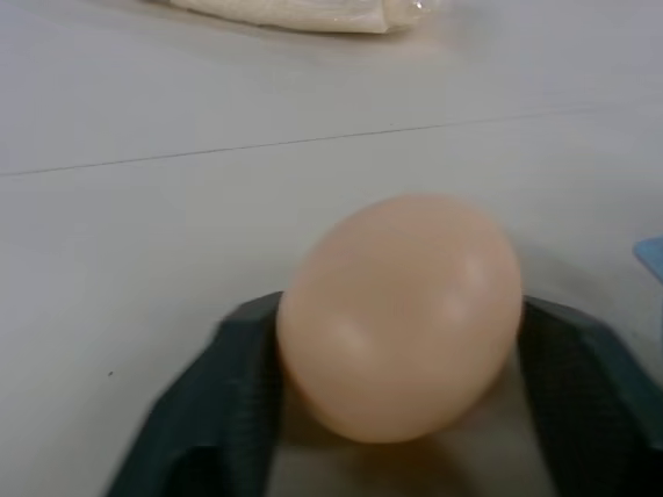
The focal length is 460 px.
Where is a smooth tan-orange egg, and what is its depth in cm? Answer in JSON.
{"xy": [397, 317], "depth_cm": 7.3}
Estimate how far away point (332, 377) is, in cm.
7.4
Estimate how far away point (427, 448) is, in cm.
8.5
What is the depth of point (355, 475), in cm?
8.1
